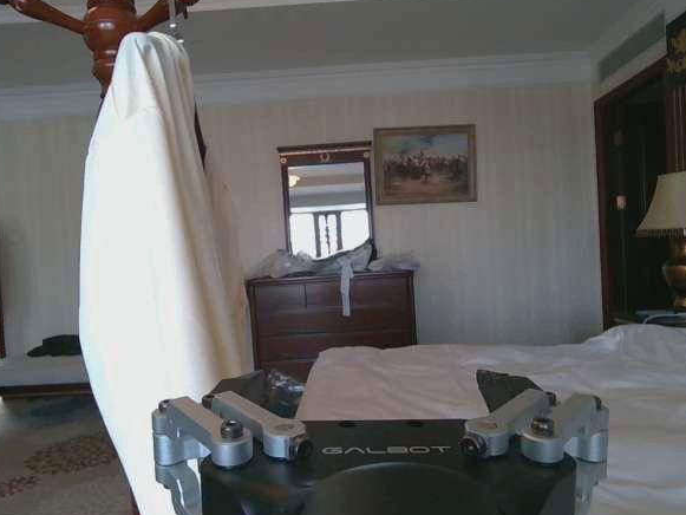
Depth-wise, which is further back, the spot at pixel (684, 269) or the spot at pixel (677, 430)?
The spot at pixel (684, 269).
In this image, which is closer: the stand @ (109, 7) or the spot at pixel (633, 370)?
The stand @ (109, 7).
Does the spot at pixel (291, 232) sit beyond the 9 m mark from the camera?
No.
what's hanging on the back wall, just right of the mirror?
a framed painting
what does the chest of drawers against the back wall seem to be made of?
dark reddish-brown wood
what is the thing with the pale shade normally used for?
lighting up the room
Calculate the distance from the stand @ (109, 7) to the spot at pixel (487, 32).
3.18 m.
